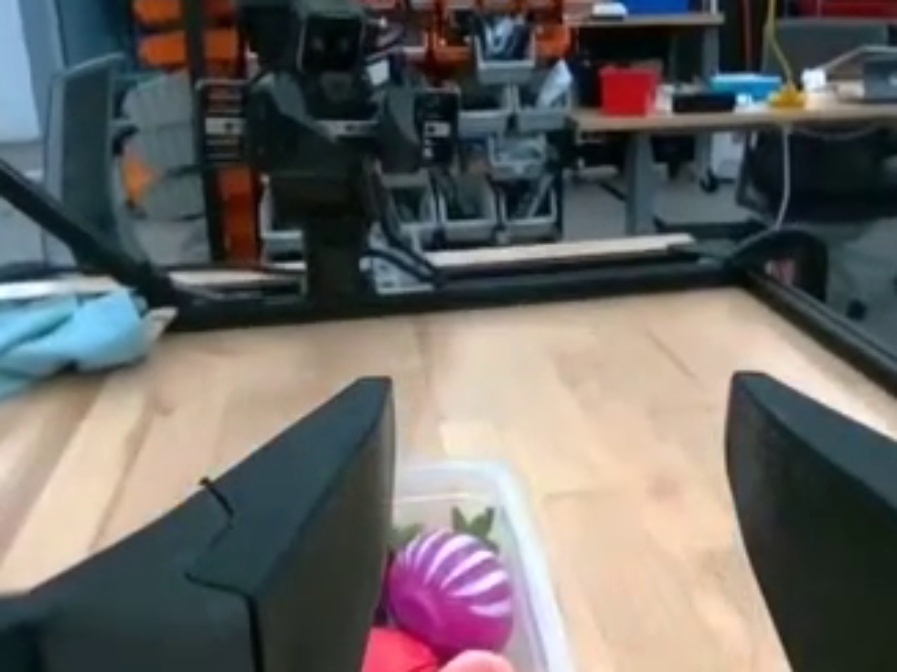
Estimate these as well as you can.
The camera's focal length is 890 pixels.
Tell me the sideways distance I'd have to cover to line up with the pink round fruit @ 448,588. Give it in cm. 1.9 cm to the left, more or less.
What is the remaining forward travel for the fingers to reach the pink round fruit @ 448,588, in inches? I'd say 7.1 in.
